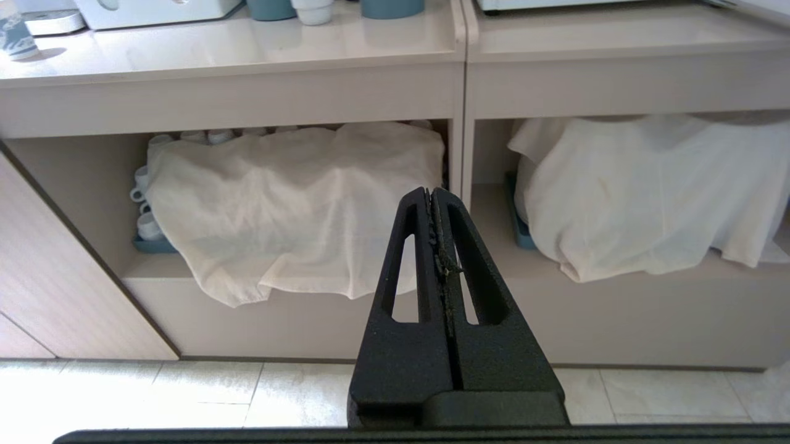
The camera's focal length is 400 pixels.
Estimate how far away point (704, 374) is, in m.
1.077
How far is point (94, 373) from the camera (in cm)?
121.5
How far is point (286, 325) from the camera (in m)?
1.051
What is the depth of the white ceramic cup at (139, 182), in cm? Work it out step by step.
True size ≈ 9.5 cm
Edge pixels: (136, 202), (143, 166)
Size in pixels = sqrt((143 - 136)^2 + (202 - 166)^2) = 37 px
Distance from the camera = focal length * true size / size in pixels = 400 * 9.5 / 37 = 102.7 cm
